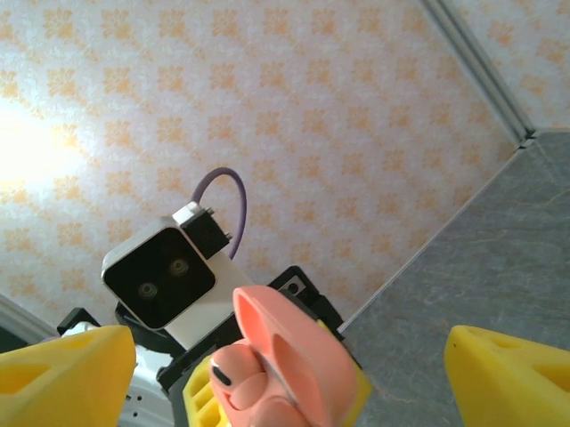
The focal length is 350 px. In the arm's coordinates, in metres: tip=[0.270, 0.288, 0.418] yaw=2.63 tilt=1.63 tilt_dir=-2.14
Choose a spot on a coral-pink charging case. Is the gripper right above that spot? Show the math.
Coral-pink charging case: pixel (313, 374)
Where the gripper would land: (289, 341)
Offset right in the image ≈ 0.003 m
Offset up in the image ≈ -0.009 m
Image right, in the arm's axes = (cos(yaw), sin(yaw)) = (cos(2.63), sin(2.63)) = (-0.872, 0.490)
Image up, in the arm's axes = (-sin(yaw), cos(yaw)) = (-0.490, -0.872)
Move = offset right × image right + offset up × image up = 0.003 × (-0.872, 0.490) + (-0.009) × (-0.490, -0.872) = (0.002, 0.009) m
Target = tip + move = (0.270, 0.288) + (0.002, 0.009) = (0.272, 0.297) m
Length of the move = √(0.002² + 0.009²) = 0.009 m
Lined up (within 0.02 m)? 0.009 < 0.02, so yes
